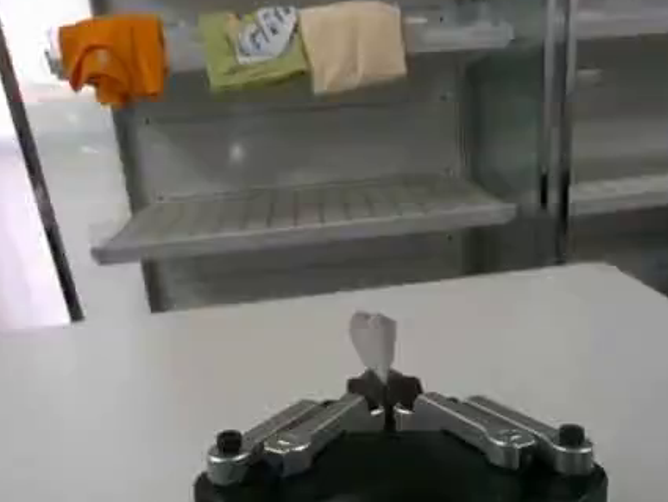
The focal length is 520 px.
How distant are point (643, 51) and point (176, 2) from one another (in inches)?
49.26

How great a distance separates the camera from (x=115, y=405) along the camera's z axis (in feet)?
1.360

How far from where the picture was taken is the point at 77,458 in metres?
0.355

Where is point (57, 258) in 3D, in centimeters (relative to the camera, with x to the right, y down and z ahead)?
(-50.9, 1.6, 99.6)

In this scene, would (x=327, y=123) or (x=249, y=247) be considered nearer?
(x=249, y=247)

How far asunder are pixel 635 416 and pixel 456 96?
3.985ft

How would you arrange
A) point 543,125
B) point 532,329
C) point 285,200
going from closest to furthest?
1. point 532,329
2. point 543,125
3. point 285,200

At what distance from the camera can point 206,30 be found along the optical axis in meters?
1.017

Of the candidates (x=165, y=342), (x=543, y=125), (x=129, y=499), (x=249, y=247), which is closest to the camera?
(x=129, y=499)

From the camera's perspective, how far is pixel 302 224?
1135 mm

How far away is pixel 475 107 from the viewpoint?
1.376 m

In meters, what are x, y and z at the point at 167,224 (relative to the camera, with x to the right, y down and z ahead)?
(-0.383, -0.060, 1.238)

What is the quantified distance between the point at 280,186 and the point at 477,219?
0.590m

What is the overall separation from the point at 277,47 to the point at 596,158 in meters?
0.989

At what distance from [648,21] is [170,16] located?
111.9 centimetres

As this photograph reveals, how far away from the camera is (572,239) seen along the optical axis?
1.497 meters

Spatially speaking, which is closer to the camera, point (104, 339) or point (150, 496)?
point (150, 496)

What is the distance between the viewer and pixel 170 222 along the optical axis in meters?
1.251

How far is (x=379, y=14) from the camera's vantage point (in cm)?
101.4

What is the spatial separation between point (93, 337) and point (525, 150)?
35.01 inches

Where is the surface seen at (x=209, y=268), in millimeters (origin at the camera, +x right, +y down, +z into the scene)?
(-348, 51, 1504)

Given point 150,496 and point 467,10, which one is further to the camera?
point 467,10

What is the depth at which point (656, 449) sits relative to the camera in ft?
0.972
